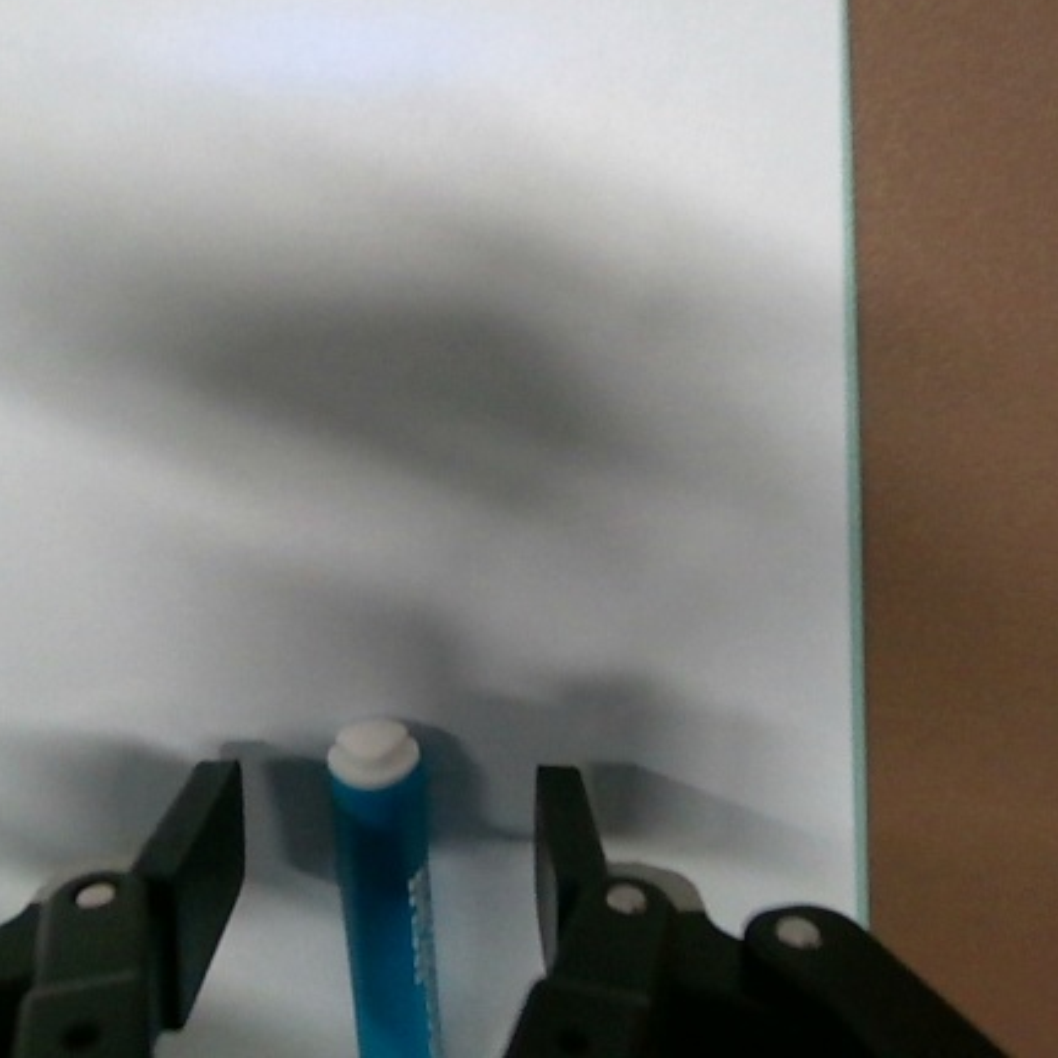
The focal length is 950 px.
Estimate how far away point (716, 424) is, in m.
0.150
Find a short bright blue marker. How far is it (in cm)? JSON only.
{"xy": [385, 904], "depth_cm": 15.9}
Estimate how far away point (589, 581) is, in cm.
15.7
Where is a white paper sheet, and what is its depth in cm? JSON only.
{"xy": [280, 324], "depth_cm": 14.6}
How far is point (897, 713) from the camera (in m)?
0.164
